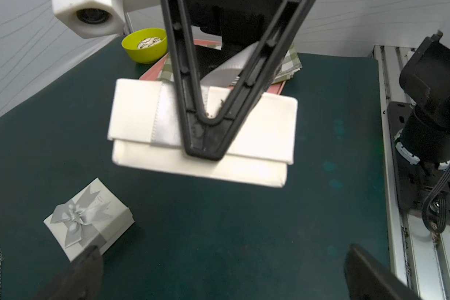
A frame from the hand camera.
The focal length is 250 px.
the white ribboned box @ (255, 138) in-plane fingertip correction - right by 1.2 centimeters, then up by 4.0 centimeters
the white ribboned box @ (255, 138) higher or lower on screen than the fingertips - higher
